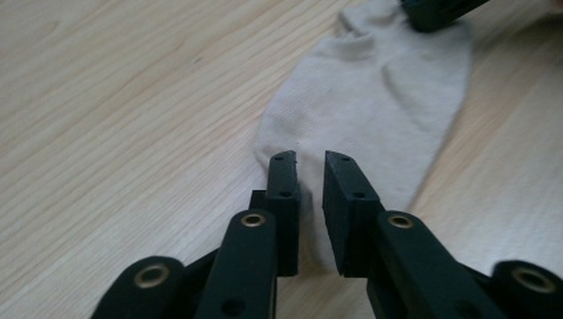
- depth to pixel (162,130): 15.5 cm
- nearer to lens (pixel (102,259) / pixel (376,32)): Pixel (102,259)
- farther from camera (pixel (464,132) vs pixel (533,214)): Pixel (464,132)
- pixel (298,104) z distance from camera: 14.3 cm
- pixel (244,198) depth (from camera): 13.3 cm
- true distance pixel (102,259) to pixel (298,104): 11.2 cm
